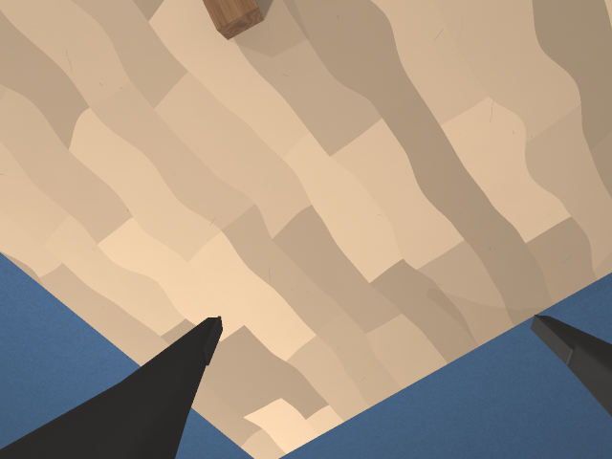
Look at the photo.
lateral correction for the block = left by 5.8 centimetres
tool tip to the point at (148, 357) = 20.8 centimetres
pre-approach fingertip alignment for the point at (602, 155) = right by 15.1 centimetres; up by 4.1 centimetres
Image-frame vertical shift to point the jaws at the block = up
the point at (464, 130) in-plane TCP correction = right by 6.7 centimetres; up by 5.5 centimetres
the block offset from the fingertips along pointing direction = 8.2 centimetres
